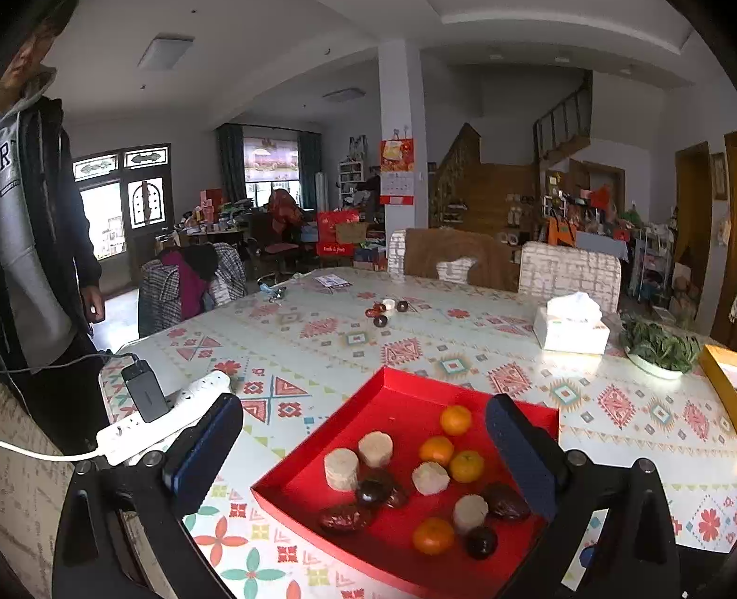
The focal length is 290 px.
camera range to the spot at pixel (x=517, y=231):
3124 millimetres
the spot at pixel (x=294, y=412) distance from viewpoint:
340 millimetres
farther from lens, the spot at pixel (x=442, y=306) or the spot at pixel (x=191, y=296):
the spot at pixel (x=191, y=296)
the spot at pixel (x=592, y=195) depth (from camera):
2270 millimetres
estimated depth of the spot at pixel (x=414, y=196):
2629 millimetres
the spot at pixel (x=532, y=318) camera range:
584 millimetres
